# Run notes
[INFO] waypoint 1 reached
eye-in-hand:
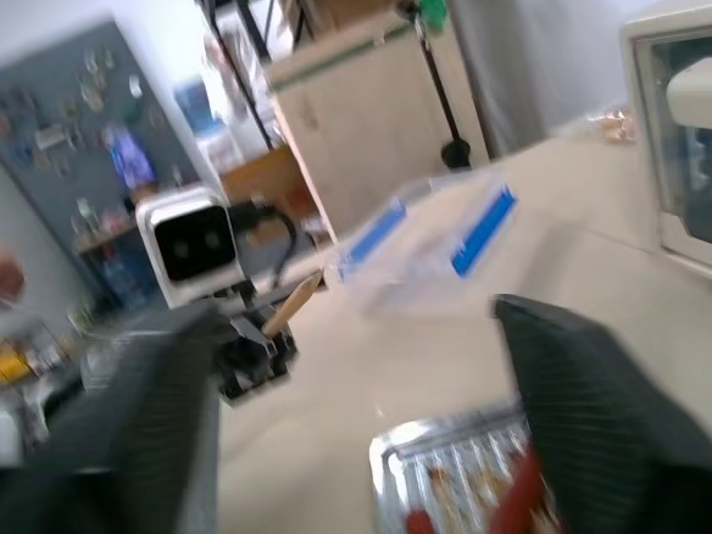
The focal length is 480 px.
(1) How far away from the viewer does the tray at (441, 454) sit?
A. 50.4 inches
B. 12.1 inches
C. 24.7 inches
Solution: B. 12.1 inches
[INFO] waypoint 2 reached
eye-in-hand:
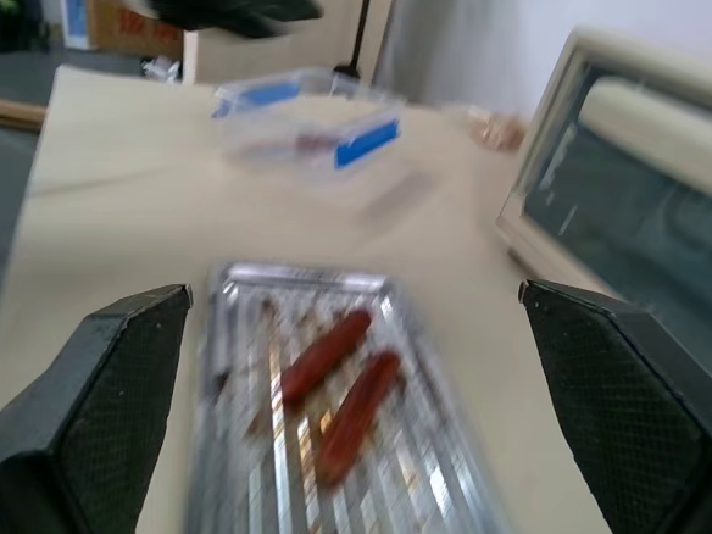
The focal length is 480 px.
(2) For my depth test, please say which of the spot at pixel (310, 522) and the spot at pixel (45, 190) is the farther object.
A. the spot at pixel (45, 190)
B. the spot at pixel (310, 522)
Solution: A. the spot at pixel (45, 190)
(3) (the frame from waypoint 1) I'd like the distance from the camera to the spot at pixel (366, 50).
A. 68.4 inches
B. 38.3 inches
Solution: B. 38.3 inches
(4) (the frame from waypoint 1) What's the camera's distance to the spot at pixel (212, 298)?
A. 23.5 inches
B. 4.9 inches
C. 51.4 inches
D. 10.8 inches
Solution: D. 10.8 inches
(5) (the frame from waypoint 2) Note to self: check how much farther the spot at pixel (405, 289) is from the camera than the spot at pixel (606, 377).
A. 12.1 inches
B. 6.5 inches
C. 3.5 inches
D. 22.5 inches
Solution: A. 12.1 inches
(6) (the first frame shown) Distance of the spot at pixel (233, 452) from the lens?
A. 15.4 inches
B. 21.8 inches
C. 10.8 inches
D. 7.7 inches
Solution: A. 15.4 inches
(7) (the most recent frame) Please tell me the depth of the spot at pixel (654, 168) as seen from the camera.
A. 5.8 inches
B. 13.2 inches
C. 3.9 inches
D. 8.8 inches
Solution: B. 13.2 inches
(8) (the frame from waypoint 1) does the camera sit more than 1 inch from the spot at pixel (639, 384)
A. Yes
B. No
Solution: A. Yes
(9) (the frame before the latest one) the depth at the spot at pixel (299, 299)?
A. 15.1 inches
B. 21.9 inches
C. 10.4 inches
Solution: C. 10.4 inches
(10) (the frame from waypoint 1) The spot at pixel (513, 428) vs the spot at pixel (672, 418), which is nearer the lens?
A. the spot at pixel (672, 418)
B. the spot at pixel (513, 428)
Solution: A. the spot at pixel (672, 418)
